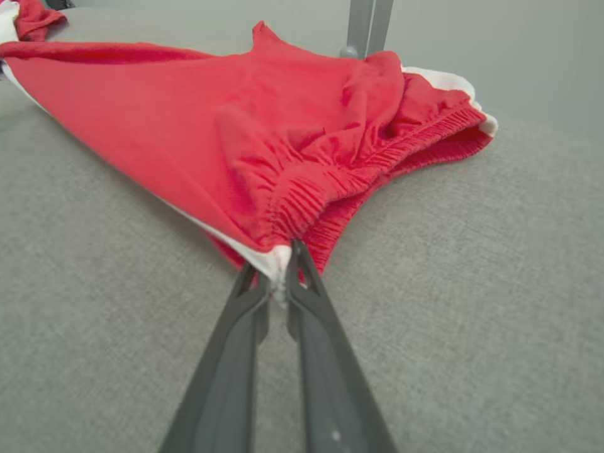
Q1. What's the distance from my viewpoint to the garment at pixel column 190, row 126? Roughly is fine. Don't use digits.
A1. Nineteen centimetres.

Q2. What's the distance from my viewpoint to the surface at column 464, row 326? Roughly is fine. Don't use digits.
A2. Fifteen centimetres.

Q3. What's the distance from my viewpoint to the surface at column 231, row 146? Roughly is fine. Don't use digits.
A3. Seventeen centimetres.

